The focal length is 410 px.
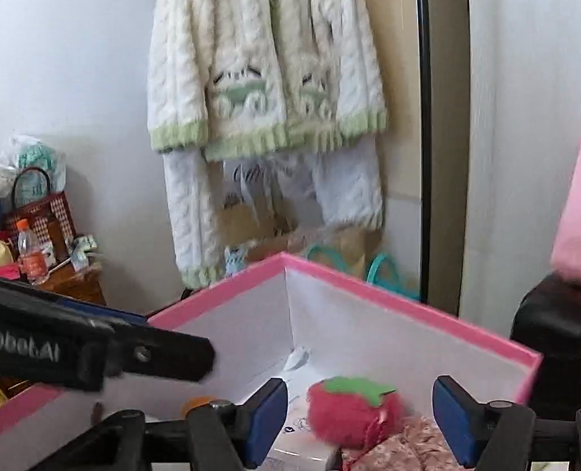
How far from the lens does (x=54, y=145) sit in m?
1.17

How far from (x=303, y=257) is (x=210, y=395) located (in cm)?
72.7

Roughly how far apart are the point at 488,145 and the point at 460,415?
2.643 feet

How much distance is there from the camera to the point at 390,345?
25.6cm

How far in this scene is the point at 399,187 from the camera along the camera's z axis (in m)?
1.10

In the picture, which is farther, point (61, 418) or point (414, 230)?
point (414, 230)

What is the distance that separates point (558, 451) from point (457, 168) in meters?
1.07

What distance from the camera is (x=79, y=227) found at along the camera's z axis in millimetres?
1286

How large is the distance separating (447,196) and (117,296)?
1154mm

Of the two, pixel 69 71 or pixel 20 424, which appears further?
pixel 69 71

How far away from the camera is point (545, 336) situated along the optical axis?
580 mm

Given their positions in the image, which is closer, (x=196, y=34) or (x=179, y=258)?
(x=196, y=34)

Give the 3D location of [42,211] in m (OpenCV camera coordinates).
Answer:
(-0.721, -0.092, 1.060)

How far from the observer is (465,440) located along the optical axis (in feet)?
0.28

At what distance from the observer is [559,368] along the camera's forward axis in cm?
56.4

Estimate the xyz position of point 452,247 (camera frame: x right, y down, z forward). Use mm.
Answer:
(422, 26, 1038)

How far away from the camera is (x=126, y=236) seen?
140.0cm

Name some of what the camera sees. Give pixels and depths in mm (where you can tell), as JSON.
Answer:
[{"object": "fuzzy pink strawberry", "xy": [352, 409], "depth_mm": 229}, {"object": "pink-rimmed storage box", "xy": [408, 304], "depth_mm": 236}, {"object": "pink floral cloth", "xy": [397, 467], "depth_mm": 192}, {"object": "knitted cardigan", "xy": [262, 62], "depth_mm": 821}, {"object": "orange ball", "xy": [195, 403]}]
